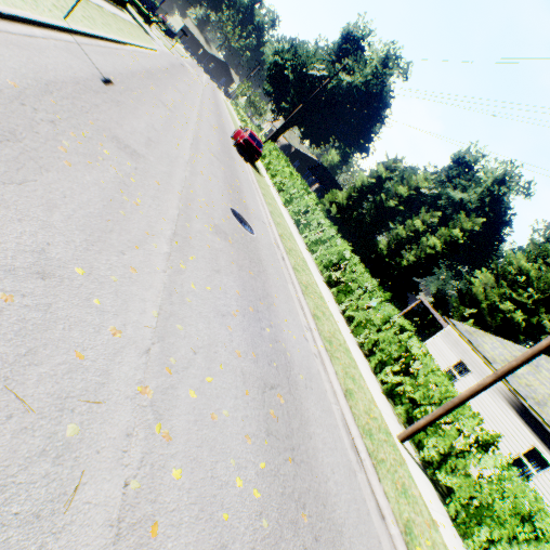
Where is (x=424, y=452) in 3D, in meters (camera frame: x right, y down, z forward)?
(3.61, 4.24, 8.34)

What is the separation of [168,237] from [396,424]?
739 cm

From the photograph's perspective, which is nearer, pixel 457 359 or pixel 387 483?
pixel 387 483

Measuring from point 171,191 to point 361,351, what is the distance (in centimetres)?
786

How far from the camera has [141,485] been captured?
8.66 feet

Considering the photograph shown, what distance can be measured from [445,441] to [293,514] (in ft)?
20.0

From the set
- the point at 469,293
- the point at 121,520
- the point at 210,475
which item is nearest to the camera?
the point at 121,520

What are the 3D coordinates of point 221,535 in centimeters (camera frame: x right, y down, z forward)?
(-43, 212, 290)

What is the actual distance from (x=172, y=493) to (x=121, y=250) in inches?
114

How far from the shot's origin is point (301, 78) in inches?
1896

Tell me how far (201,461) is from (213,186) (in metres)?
9.09

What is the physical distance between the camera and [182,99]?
1927cm

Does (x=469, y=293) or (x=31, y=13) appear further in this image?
(x=469, y=293)

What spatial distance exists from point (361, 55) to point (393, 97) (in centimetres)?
760

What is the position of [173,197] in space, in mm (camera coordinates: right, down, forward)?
(-2146, -1662, 7388)

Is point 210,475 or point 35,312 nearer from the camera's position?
point 35,312

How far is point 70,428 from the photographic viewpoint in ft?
8.21

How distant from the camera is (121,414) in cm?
291

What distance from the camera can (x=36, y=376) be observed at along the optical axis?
2.56 metres

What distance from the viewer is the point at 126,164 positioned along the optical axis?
6542mm

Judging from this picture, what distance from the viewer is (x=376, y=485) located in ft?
18.5

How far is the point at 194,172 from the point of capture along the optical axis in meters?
10.2

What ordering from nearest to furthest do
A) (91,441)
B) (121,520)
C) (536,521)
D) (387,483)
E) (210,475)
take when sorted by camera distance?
(121,520)
(91,441)
(210,475)
(387,483)
(536,521)
